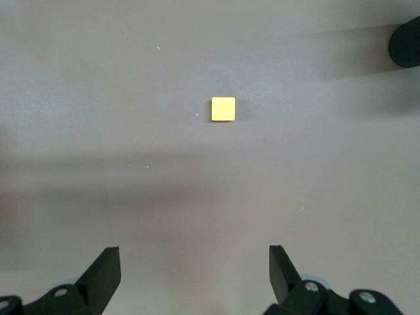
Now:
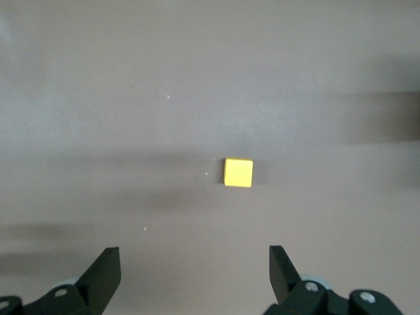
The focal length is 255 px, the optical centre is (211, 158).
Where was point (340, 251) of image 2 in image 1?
[319, 177]
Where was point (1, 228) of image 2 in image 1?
[27, 174]
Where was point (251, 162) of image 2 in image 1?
[233, 98]
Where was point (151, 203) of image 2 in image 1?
[151, 144]
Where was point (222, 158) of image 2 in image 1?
[209, 99]
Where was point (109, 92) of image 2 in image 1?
[106, 47]
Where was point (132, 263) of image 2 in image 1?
[139, 198]
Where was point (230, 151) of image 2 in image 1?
[216, 92]
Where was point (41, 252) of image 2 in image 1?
[62, 193]
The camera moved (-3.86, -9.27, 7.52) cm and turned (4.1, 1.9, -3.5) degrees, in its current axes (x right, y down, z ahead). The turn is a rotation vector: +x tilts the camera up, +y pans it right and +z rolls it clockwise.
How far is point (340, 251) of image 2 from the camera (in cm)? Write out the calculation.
Same point in image 1: (319, 177)
Lens distortion: small
Corrected for the turn = (319, 177) rotated by (-4.1, -1.9, 3.5) degrees = (308, 201)
Shift in y = 201 - 251 = -50 px
Pixels from centre = 201 - 158 = 43 px
Depth = (focal length * move down - pixels from centre * move ahead) / shift = (255 * (-9.27) - 43 * 7.52) / (-50) = (-2363.85 - 323.36) / (-50) = -2687.21 / (-50) = 53.7 cm
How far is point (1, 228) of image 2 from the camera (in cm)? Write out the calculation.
Same point in image 1: (27, 174)
Lens distortion: small
Corrected for the turn = (27, 174) rotated by (-4.1, -1.9, 3.5) degrees = (12, 181)
Shift in y = 181 - 228 = -47 px
Pixels from centre = 181 - 158 = 23 px
Depth = (focal length * move down - pixels from centre * move ahead) / shift = (255 * (-9.27) - 23 * 7.52) / (-47) = (-2363.85 - 172.96) / (-47) = -2536.81 / (-47) = 54.0 cm
